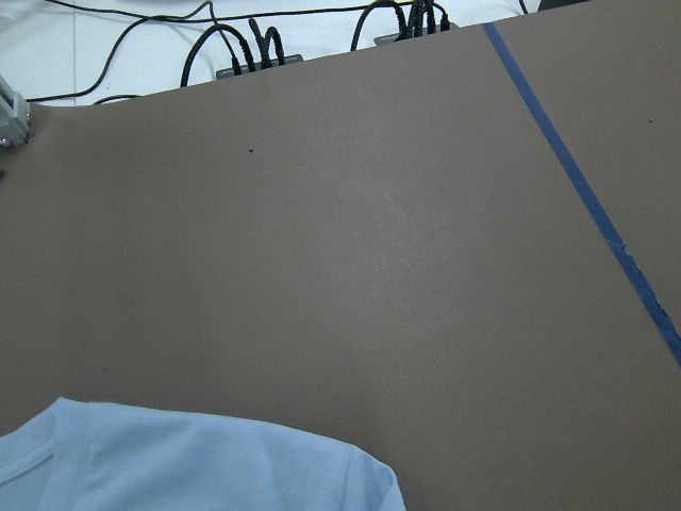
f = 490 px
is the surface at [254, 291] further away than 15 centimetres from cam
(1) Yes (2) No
(1)
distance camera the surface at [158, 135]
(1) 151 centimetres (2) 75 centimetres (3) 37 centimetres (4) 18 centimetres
(3)
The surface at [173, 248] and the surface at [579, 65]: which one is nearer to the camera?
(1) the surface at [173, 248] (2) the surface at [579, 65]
(1)
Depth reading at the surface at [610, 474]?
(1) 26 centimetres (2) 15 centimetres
(1)
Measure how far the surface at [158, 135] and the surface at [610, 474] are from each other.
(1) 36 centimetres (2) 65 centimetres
(1)
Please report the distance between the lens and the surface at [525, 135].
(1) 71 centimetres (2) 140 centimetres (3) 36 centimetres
(3)
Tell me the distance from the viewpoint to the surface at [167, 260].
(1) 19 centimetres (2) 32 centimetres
(2)
